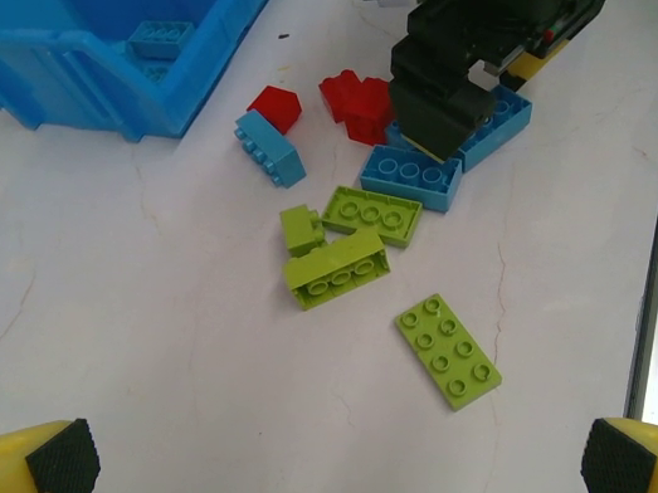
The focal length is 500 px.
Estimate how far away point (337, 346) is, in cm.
31.0
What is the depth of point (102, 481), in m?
0.301
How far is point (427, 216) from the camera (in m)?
0.342
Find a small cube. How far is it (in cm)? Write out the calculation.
Position in the image: (278, 105)
Edges: (260, 94), (296, 119)
Span in pixels = sqrt((296 - 260)**2 + (119 - 94)**2) = 44 px
Real span ~ 3.6 cm
Depth = focal length * real span / span in pixels = 500 * 3.6 / 44 = 40.9 cm
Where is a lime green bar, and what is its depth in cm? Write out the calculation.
Position in the image: (462, 371)
Edges: (418, 304), (479, 396)
Span in pixels = sqrt((479 - 418)**2 + (396 - 304)**2) = 110 px
Real span ~ 6.4 cm
Depth = focal length * real span / span in pixels = 500 * 6.4 / 110 = 29.1 cm
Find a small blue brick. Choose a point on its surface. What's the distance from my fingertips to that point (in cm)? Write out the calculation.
Where the fingertips would meet: pixel (336, 445), depth ~ 9.4 cm
Small blue brick: pixel (264, 142), depth ~ 37.2 cm
Ahead = object depth - fingertip depth = 37.2 - 9.4 = 27.8 cm
Right of the fingertips ~ -4.9 cm
Down from the fingertips ~ -12.4 cm
Straight-line distance = sqrt(ahead**2 + right**2 + down**2) = sqrt(27.8**2 + (-4.9)**2 + (-12.4)**2) = 30.8 cm
